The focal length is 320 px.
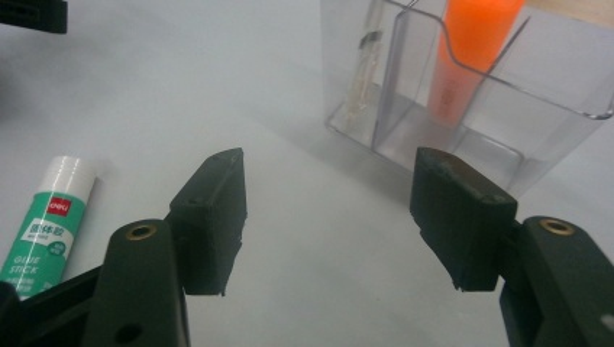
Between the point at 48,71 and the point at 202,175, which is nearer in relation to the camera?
the point at 202,175

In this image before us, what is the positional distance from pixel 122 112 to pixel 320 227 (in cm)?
18.1

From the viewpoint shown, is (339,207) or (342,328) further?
(339,207)

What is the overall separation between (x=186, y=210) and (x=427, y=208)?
0.07 m

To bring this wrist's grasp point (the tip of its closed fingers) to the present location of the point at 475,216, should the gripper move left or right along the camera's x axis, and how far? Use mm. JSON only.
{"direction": "right", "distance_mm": 31}

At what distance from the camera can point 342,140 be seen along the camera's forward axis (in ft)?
0.72

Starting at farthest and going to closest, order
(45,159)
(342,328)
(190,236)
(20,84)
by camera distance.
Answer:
1. (20,84)
2. (45,159)
3. (342,328)
4. (190,236)

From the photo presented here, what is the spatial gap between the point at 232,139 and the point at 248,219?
0.211 ft

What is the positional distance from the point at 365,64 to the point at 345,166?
0.07 meters

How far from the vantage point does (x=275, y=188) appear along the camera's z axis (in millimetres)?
200

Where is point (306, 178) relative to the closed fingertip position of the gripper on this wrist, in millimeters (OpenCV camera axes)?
(-9, -3, 91)

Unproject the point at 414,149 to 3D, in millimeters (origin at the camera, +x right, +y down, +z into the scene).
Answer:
(63, -14, 184)

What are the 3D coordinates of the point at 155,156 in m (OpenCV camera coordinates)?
(-0.105, -0.011, 0.218)

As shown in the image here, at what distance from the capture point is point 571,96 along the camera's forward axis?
0.756 ft

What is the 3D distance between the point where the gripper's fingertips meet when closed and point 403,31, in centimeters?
7.6

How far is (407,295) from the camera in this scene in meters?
0.16

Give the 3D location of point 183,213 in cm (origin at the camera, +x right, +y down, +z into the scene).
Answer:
(-2.8, 0.9, 7.1)

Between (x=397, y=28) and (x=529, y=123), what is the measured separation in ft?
0.22

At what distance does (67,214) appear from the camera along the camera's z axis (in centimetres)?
17.9

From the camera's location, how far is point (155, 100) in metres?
0.25

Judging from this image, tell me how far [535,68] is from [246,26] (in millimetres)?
250

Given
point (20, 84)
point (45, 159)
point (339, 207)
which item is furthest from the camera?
point (20, 84)

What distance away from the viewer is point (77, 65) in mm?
279

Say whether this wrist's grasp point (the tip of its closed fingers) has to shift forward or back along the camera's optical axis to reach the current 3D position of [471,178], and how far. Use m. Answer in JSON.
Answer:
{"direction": "back", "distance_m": 0.032}

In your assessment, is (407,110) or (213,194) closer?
(213,194)

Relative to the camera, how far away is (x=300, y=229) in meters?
0.18

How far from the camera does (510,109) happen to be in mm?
126
